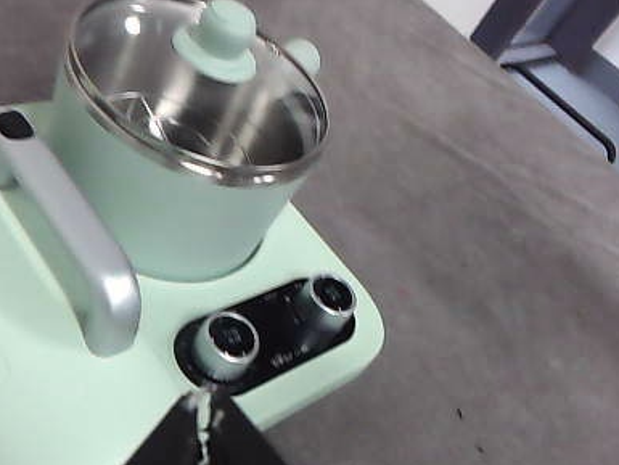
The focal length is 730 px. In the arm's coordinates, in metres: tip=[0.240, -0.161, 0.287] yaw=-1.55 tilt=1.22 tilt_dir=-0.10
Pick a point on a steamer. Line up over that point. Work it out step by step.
Steamer: at (177, 192)
Spot straight below the gripper: below the picture
Gap right in the picture ≈ 0.025 m
Gap up in the picture ≈ 0.224 m
Picture right, in the arm's axes = (cos(yaw), sin(yaw)) = (cos(-1.55), sin(-1.55)) = (0.021, -1.000)
Picture up, in the arm's axes = (-sin(yaw), cos(yaw)) = (1.000, 0.021)
Move = gap right × picture right + gap up × picture up = 0.025 × (0.021, -1.000) + 0.224 × (1.000, 0.021) = (0.225, -0.020) m
New position = tip + move = (0.240, -0.161) + (0.225, -0.020) = (0.465, -0.181) m
Length of the move = √(0.225² + (-0.020)²) = 0.226 m
Already lined up (within 0.02 m)? 0.226 ≥ 0.02, so no
